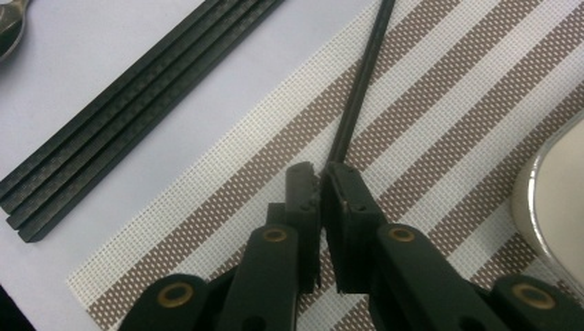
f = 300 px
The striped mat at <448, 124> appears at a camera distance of 11.7 centimeters.
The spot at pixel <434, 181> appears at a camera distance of 11.5 centimeters.
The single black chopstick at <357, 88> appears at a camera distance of 11.8 centimeters.
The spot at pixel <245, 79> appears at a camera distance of 12.2 centimeters.
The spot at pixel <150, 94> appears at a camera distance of 11.8 centimeters.
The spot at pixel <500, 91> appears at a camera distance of 11.8 centimeters.
